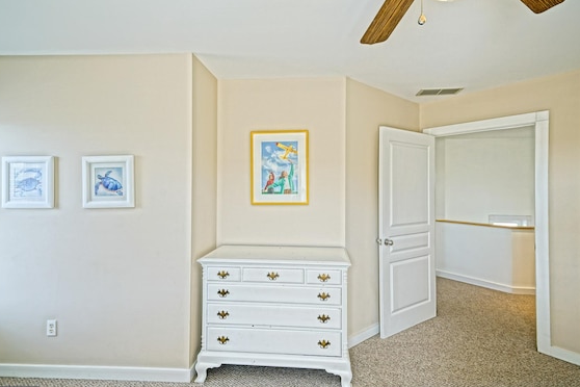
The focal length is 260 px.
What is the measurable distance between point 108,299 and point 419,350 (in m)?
2.62

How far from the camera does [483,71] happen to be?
2206 millimetres

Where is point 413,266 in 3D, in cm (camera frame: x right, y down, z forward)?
(130, 77, 274)

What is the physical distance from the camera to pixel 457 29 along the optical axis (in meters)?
1.66

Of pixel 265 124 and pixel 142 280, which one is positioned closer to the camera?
pixel 142 280

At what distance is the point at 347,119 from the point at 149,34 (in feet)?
5.45

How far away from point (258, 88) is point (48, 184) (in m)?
1.82

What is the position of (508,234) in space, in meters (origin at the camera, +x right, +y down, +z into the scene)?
(3.17, 0.59, 3.69)

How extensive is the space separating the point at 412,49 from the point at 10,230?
333 centimetres

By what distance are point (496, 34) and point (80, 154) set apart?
3120mm

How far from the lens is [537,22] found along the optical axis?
156 centimetres

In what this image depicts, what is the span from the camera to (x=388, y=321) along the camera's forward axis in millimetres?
2555

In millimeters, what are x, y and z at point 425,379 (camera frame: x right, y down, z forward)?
(1030, 1400, 1983)

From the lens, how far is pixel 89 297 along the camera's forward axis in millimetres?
2088

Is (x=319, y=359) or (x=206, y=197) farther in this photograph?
(x=206, y=197)

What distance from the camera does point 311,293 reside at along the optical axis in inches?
75.9

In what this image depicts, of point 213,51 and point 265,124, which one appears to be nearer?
point 213,51

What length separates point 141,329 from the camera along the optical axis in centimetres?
207

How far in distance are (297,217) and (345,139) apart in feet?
2.76

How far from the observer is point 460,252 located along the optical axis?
163 inches

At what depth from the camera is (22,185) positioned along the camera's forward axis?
6.85 ft
